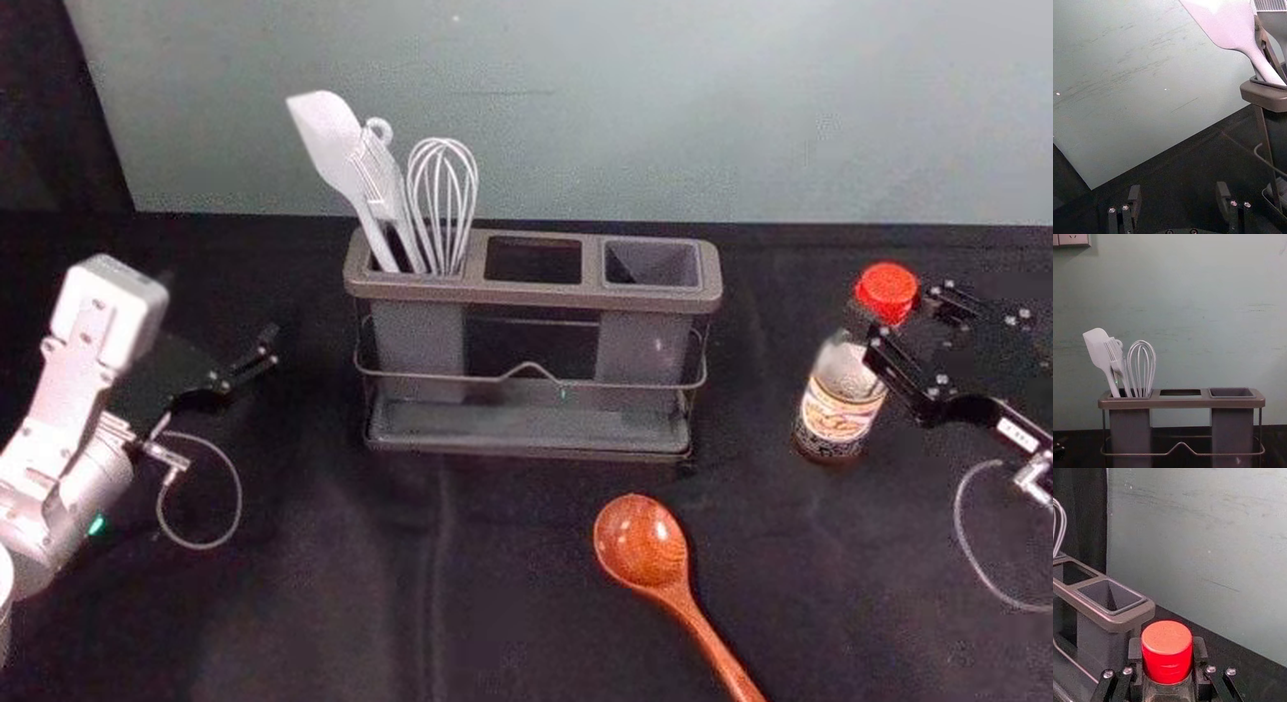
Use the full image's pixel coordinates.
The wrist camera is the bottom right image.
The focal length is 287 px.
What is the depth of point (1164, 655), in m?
0.126
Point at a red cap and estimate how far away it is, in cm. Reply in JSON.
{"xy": [1166, 649], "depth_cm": 12.8}
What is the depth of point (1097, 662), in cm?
30.0
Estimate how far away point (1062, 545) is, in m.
1.047
